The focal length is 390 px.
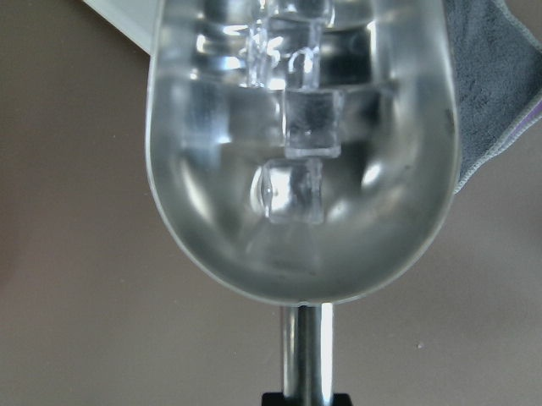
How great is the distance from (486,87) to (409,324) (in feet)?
0.765

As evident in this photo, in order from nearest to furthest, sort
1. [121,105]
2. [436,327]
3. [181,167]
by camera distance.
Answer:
[181,167] < [121,105] < [436,327]

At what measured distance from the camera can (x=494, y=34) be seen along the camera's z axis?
0.906 feet

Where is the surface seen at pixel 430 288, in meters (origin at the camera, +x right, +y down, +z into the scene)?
(0.152, 0.083, 0.375)

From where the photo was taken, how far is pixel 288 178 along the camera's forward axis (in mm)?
146

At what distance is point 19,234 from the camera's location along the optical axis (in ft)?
1.080

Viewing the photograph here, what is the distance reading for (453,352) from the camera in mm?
412

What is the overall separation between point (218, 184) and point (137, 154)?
181mm

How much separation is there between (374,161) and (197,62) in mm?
82

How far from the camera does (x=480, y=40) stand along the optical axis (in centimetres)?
27.7

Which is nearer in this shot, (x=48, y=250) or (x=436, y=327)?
(x=48, y=250)

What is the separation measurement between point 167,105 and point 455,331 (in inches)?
14.81

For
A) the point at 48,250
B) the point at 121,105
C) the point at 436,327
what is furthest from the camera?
the point at 436,327

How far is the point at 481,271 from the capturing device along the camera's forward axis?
370mm

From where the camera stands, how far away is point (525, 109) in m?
0.293

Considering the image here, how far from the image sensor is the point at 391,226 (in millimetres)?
156

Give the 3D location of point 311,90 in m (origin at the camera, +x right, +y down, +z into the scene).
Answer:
(0.015, -0.043, 0.152)

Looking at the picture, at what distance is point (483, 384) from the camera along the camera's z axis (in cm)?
43.4

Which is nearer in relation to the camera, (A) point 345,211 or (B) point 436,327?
(A) point 345,211

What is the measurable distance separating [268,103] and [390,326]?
0.314 meters

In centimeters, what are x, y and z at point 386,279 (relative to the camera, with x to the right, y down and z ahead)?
(4.4, 3.0, 15.0)

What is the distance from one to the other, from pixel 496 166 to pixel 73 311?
1.303 ft

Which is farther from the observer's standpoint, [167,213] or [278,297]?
[167,213]
